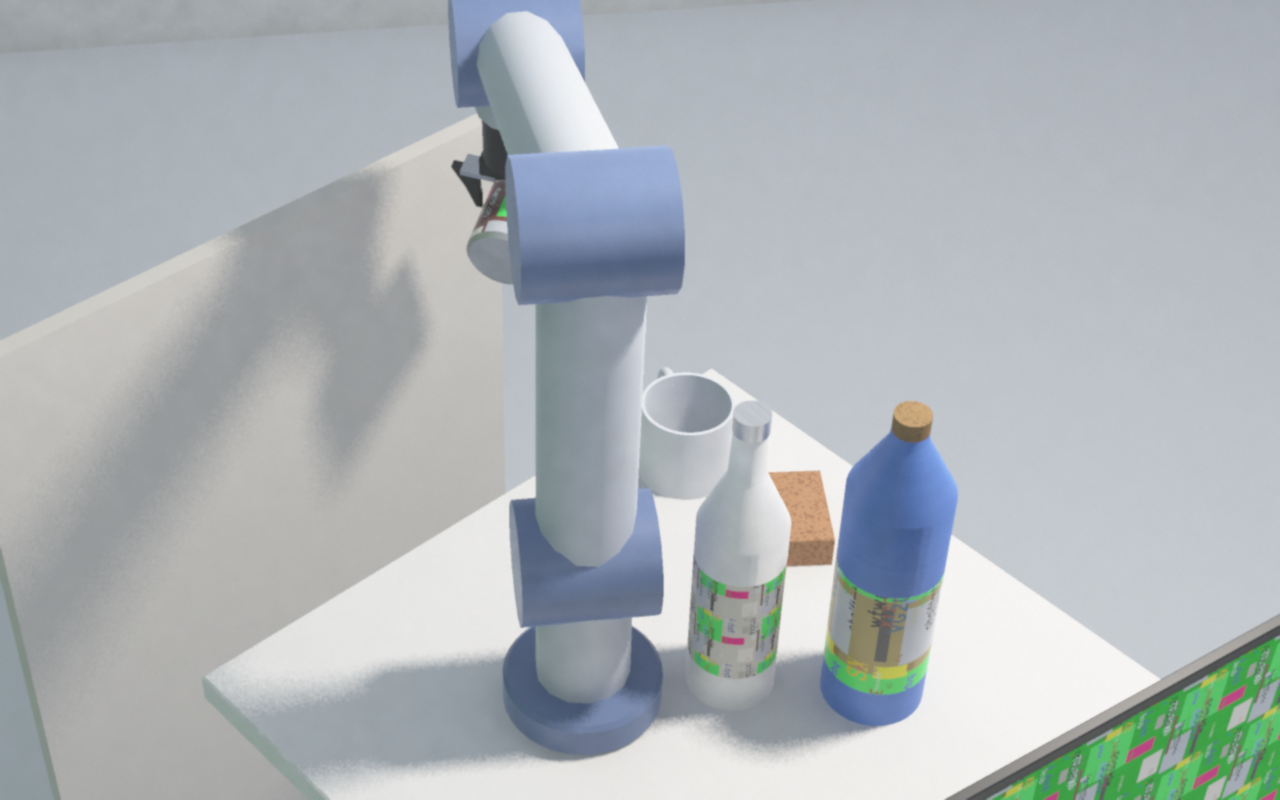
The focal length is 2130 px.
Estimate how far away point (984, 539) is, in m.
3.110
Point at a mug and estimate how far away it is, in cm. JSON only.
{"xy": [682, 453], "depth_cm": 193.9}
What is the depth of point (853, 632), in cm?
171.9
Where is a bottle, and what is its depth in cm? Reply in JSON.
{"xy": [738, 573], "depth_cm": 168.0}
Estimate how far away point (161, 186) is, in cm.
370.3
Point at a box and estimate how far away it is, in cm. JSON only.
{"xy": [806, 517], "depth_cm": 191.8}
